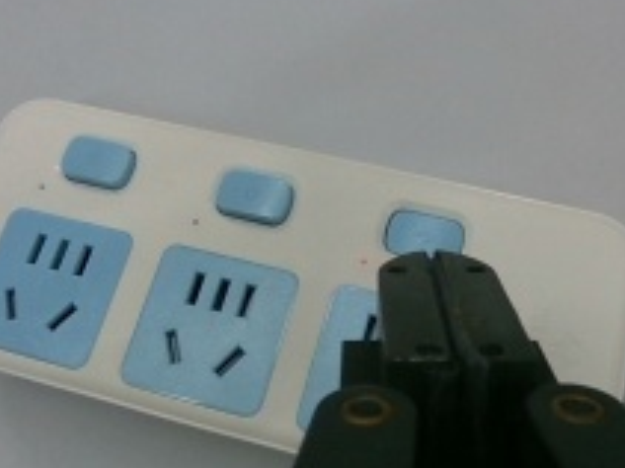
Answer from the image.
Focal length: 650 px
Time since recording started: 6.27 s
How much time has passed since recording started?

6.27 seconds have passed since recording started.

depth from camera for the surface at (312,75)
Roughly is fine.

20 centimetres

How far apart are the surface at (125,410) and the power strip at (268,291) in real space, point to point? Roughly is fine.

6 centimetres

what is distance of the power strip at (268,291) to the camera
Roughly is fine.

15 centimetres

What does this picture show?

A closed black gripper is held over a white power strip with blue switches and sockets on a plain grey surface.

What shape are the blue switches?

Rounded rectangles

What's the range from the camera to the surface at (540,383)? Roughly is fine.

8 centimetres

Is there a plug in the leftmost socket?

No, it's empty.

